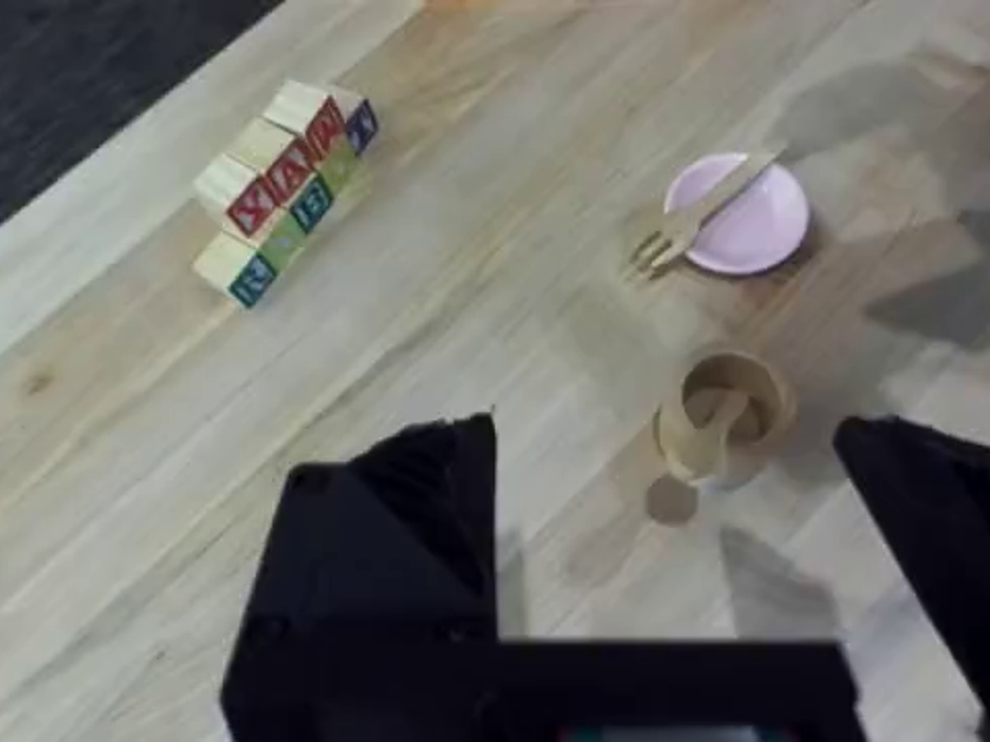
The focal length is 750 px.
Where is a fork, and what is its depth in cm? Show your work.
Location: (665, 244)
Opposite edges: (640, 270), (753, 152)
Size in pixels = sqrt((753 - 640)^2 + (270 - 152)^2) = 163 px
Real size ≈ 9.4 cm
Depth = focal length * real size / size in pixels = 750 * 9.4 / 163 = 43.3 cm
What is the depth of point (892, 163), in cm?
43.8
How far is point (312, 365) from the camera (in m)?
0.443
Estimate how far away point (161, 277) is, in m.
0.479
